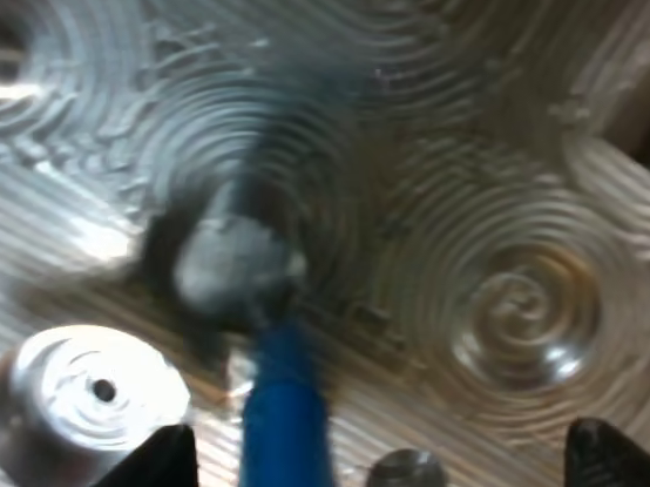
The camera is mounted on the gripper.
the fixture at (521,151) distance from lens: 140 mm
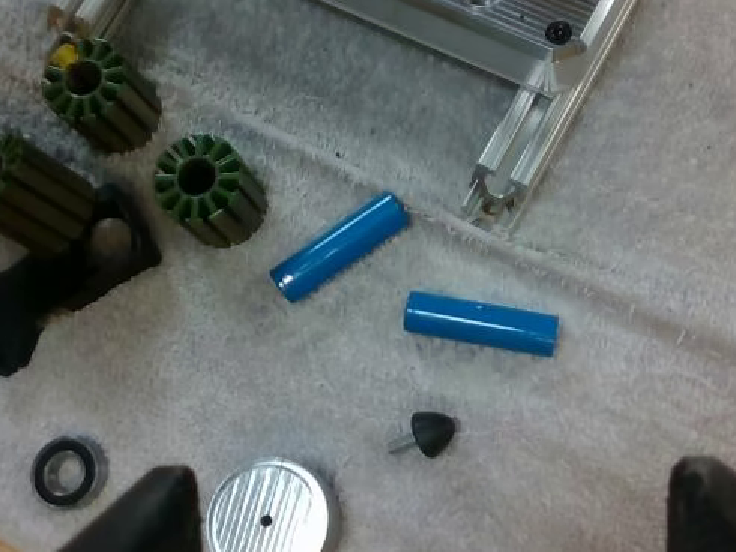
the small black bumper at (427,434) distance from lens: 375 mm
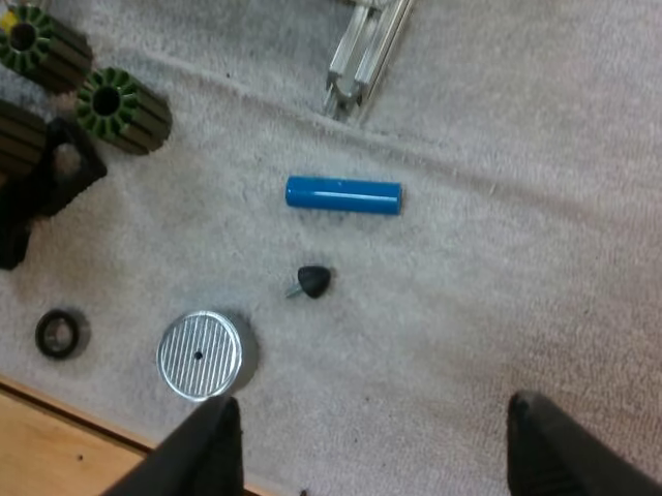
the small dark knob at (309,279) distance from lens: 350 mm
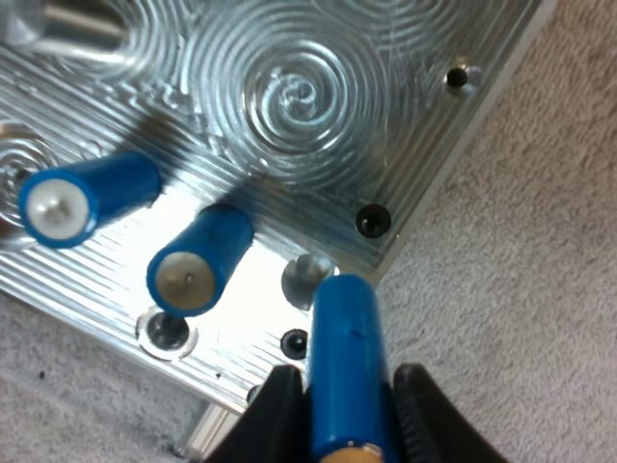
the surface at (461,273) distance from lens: 238 mm
